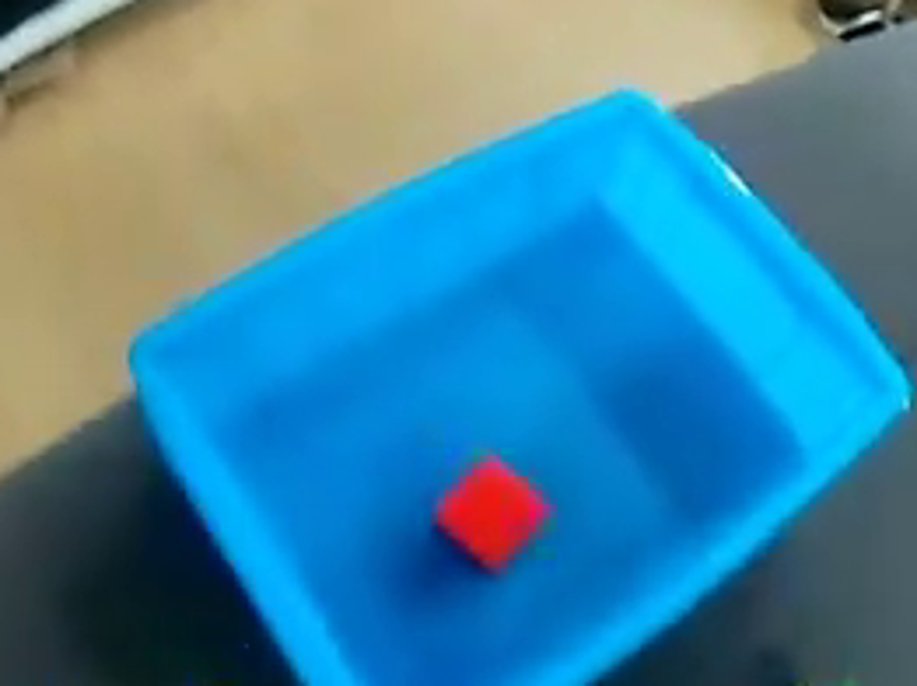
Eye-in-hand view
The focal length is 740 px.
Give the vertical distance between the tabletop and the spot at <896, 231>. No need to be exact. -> It's 0 centimeters up.
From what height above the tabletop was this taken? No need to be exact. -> The camera is at 28 centimeters.
